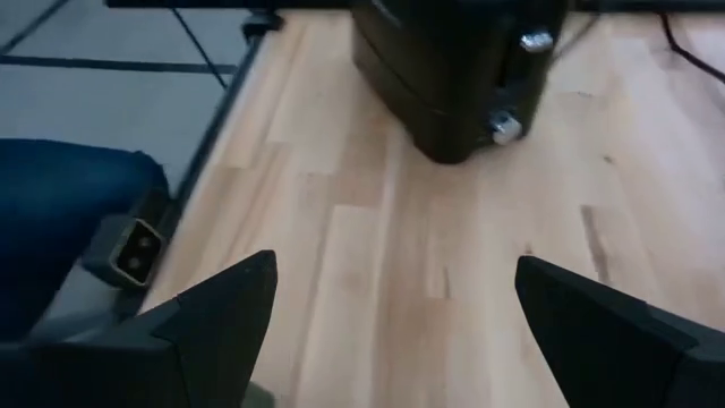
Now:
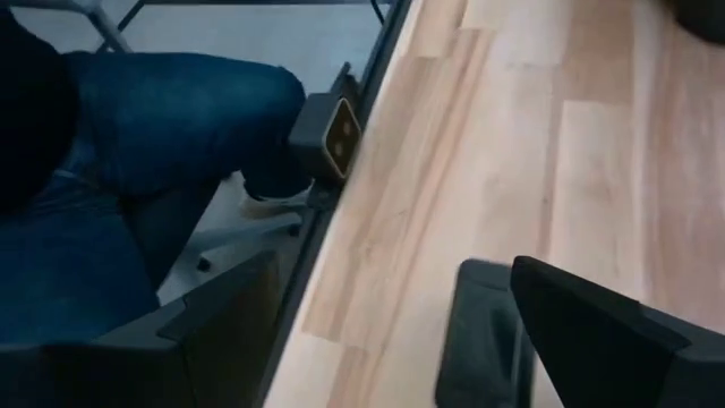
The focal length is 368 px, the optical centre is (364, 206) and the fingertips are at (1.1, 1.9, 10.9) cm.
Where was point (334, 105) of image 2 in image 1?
[129, 226]
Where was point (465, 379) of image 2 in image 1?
out of view
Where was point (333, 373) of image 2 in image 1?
out of view
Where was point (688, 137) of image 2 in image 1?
[412, 233]
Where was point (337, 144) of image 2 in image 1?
[131, 259]
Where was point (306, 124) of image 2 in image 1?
[100, 244]
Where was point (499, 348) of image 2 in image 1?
out of view
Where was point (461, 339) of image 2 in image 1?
out of view
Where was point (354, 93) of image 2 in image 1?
[166, 199]
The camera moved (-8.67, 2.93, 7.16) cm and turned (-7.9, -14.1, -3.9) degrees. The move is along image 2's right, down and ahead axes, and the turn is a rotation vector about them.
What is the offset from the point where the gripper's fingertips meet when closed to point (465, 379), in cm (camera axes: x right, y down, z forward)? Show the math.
Same point in image 1: out of view, so can't triangulate
Depth by eye ≈ 12.5 cm
Right of the camera = (x - centre x) · depth / focal length = (465 - 364) · 12.5 / 368 = 3.4 cm
Down from the camera = (y - centre y) · depth / focal length = (379 - 206) · 12.5 / 368 = 5.9 cm
From the fingertips = (right, down, depth) - fingertips = (3.4, 5.9, 12.5) - (1.1, 1.9, 10.9) = (2.3, 4.0, 1.6) cm
Between the fingers? no
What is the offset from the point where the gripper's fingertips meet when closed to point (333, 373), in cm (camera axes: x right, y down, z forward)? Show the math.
Same point in image 1: out of view, so can't triangulate
Depth by eye ≈ 21.2 cm
Right of the camera = (x - centre x) · depth / focal length = (333 - 364) · 21.2 / 368 = -1.8 cm
Down from the camera = (y - centre y) · depth / focal length = (373 - 206) · 21.2 / 368 = 9.6 cm
From the fingertips = (right, down, depth) - fingertips = (-1.8, 9.6, 21.2) - (1.1, 1.9, 10.9) = (-2.9, 7.7, 10.3) cm
Between the fingers? no
